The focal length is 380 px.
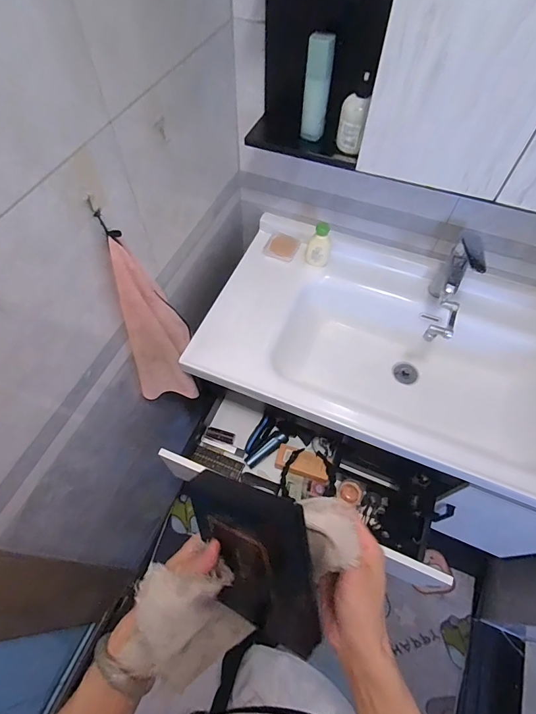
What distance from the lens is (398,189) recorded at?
0.894 m

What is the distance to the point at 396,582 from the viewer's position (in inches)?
50.12

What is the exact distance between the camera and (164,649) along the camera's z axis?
13.23 inches

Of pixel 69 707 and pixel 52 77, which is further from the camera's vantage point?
pixel 52 77

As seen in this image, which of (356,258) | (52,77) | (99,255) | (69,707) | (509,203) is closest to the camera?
(69,707)

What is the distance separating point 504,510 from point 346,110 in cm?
104.8

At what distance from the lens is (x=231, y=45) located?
2.511ft

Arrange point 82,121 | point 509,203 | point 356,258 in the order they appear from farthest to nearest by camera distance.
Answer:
1. point 356,258
2. point 509,203
3. point 82,121

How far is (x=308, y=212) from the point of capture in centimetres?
104.0

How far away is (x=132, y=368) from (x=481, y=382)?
0.858 meters

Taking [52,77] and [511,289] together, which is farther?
[511,289]

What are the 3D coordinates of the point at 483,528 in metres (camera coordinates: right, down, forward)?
(0.614, 0.491, 1.078)

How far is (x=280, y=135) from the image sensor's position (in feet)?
2.679

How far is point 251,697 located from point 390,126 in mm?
840

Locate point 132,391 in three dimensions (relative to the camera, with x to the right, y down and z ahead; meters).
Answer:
(-0.313, 0.082, 0.855)

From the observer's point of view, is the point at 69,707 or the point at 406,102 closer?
the point at 69,707

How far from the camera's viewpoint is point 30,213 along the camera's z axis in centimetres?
46.5

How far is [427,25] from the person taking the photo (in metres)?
0.538

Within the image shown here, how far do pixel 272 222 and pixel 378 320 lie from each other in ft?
1.325

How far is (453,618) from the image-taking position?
1.290 meters

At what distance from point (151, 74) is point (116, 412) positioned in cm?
62.1

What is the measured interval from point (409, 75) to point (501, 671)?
5.526 feet

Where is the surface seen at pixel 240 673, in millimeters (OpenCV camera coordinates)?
(-35, 390, 447)
